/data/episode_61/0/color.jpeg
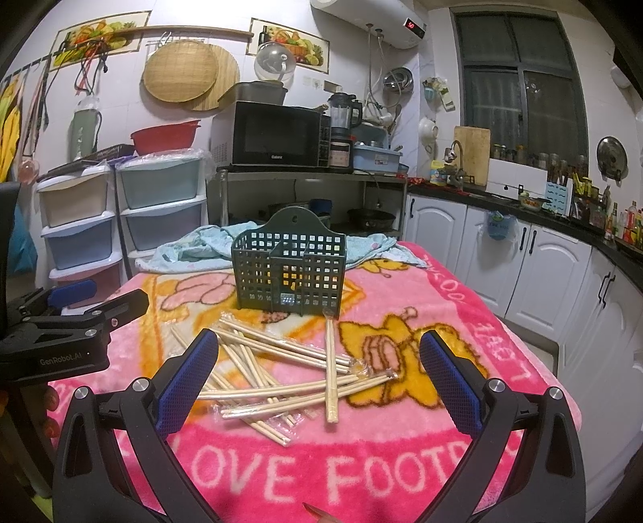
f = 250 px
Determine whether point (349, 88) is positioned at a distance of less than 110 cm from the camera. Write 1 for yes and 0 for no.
0
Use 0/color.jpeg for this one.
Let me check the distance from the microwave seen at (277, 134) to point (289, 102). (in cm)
The distance is about 54.6 cm.
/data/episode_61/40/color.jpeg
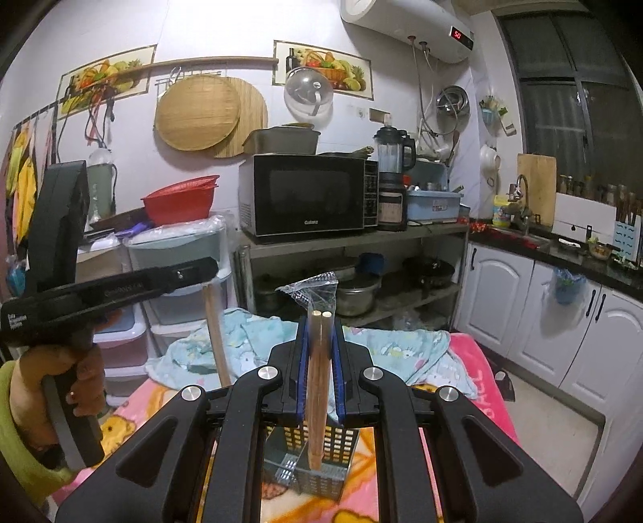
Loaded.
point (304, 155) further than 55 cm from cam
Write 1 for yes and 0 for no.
1
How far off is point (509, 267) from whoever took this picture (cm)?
About 99.6 cm from the camera.
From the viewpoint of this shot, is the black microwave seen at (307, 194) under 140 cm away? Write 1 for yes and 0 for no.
1
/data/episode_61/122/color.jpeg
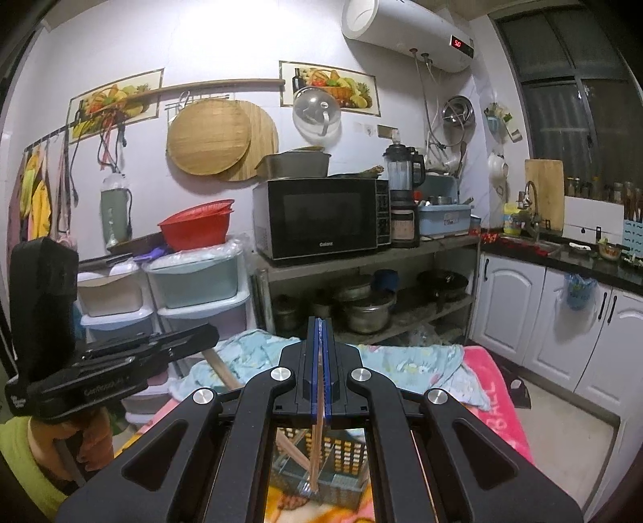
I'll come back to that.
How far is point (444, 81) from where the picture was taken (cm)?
Maybe 128.5 cm.
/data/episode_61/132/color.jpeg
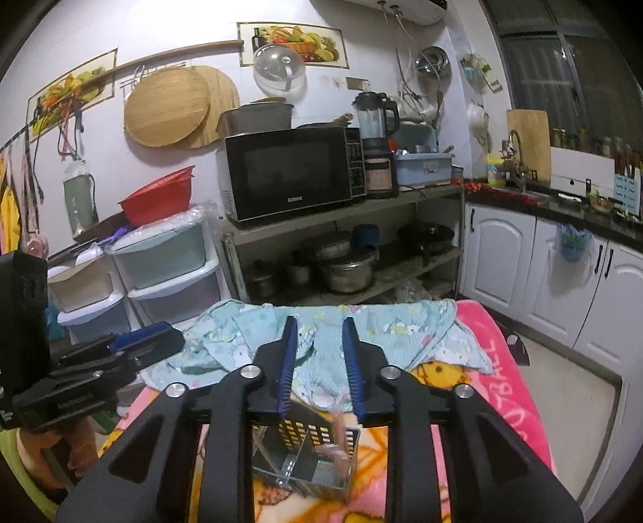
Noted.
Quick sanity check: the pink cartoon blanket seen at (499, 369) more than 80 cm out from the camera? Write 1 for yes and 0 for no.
0
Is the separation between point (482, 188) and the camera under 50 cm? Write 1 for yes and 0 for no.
0
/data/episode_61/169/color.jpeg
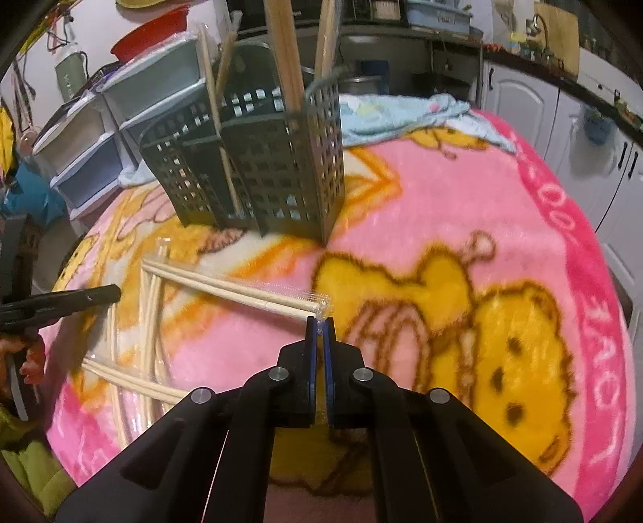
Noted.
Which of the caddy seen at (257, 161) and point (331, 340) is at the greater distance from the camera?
The caddy seen at (257, 161) is further away.
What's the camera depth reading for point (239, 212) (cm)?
About 21.0 cm from the camera.
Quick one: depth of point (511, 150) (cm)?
About 26.6 cm from the camera.
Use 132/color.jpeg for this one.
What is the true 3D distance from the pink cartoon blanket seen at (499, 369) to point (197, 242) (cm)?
85.0 cm or so.
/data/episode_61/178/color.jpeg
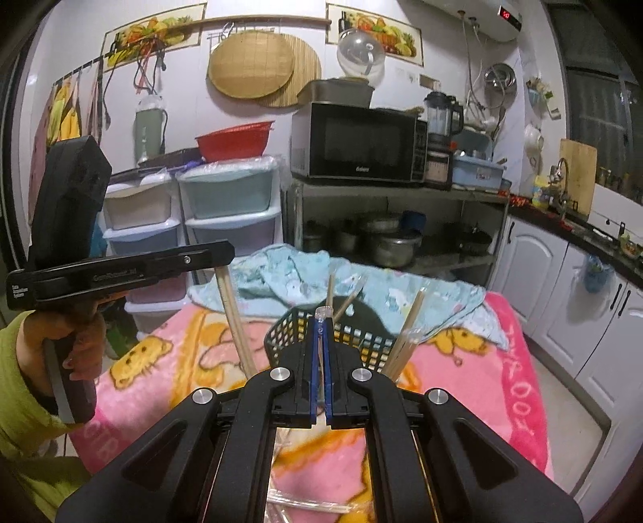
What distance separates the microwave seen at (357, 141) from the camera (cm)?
It's roughly 74.7 cm from the lens.
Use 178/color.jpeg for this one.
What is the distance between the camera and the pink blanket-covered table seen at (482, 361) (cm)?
37.5 cm or so.
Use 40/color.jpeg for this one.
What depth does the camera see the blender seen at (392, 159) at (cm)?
Depth: 94.5 cm.
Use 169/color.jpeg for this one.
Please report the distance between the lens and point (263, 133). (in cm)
Point (263, 133) sits about 13.5 cm away.
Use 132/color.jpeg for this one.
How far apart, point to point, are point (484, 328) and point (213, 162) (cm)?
About 110.4 cm apart.
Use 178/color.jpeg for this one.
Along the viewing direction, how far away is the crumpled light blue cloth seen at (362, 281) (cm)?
Somewhere near 57.4 cm.
